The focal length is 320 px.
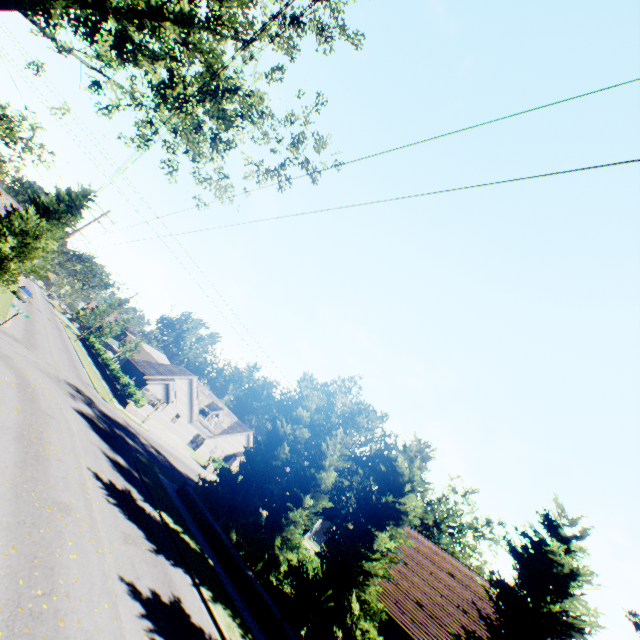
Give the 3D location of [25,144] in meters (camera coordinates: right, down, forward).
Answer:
(-53.06, -31.62, 57.66)

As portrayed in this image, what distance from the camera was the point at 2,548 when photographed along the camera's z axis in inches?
271

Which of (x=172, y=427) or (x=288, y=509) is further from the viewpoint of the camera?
(x=172, y=427)

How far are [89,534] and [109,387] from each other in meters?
32.2

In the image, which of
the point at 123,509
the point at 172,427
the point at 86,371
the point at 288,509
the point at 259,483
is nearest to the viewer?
the point at 123,509

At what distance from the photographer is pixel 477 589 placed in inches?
675

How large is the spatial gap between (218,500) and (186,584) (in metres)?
8.01

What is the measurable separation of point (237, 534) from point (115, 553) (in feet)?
50.8

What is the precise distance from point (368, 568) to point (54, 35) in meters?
22.4

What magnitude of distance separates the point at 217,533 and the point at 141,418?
68.8 feet

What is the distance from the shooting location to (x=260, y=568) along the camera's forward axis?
1520 centimetres

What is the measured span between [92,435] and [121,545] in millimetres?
9679

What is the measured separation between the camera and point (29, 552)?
24.1ft

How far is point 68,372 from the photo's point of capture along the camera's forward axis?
2727cm

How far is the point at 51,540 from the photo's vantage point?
823 cm

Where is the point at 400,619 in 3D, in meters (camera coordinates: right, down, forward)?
(3.64, 13.55, 14.48)

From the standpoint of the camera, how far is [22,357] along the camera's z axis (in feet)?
67.3

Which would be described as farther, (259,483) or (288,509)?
(259,483)

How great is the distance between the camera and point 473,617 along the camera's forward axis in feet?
50.3

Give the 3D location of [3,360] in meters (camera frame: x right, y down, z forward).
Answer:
(-17.03, 2.18, 17.22)

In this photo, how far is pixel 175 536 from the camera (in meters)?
14.3

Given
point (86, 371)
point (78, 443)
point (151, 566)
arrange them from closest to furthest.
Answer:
point (151, 566) < point (78, 443) < point (86, 371)

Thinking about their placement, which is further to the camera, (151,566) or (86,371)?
(86,371)
